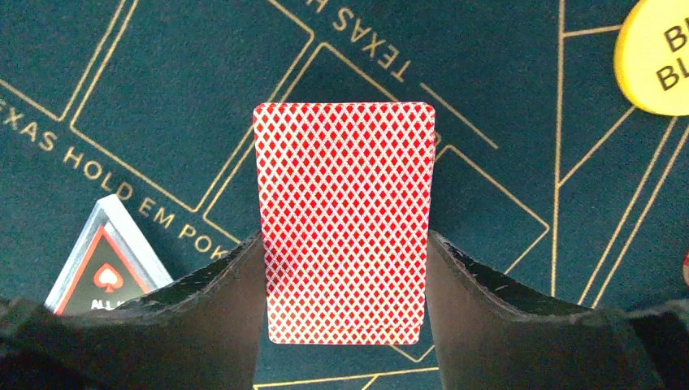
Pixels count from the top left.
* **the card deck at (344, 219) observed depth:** 13.0 centimeters
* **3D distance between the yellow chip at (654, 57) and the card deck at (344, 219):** 12.7 centimeters
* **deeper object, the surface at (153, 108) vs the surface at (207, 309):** the surface at (153, 108)
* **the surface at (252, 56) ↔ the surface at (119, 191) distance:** 8.1 centimeters
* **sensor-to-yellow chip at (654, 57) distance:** 12.6 centimeters
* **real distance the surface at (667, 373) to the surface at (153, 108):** 15.9 centimeters
